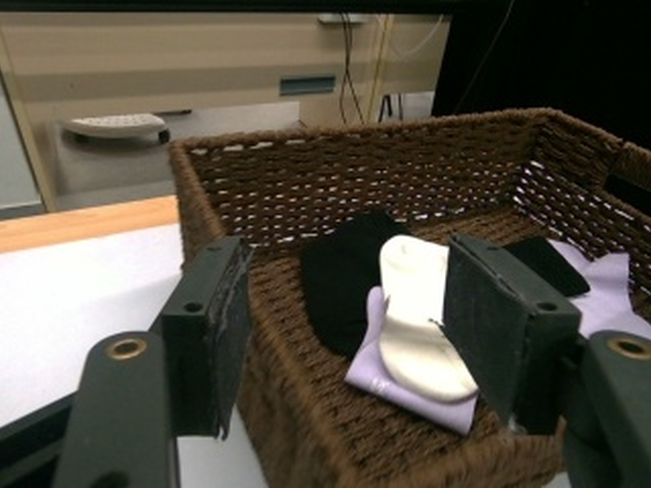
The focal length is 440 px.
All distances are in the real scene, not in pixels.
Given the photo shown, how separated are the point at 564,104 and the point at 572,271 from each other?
849mm

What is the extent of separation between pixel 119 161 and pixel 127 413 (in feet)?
6.024

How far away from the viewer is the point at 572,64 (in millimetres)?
1057

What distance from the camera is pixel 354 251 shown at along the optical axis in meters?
0.379

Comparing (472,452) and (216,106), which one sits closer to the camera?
(472,452)

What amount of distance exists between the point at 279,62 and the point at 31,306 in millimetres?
1304

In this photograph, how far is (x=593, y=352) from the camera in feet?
0.226

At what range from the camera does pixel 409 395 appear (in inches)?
11.30

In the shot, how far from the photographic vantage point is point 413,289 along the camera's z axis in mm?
352

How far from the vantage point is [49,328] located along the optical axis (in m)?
0.314

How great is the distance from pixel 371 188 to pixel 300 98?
125.3 cm

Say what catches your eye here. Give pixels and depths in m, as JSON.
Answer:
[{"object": "white sock", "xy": [413, 314], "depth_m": 0.299}]

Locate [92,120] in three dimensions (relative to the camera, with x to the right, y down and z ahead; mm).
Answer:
(-928, -490, 1701)

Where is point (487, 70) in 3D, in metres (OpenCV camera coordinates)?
(0.462, -0.499, 1.288)

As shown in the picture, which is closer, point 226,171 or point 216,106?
point 226,171

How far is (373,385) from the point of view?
0.291 metres

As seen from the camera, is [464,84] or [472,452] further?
[464,84]

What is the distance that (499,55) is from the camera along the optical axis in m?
1.251
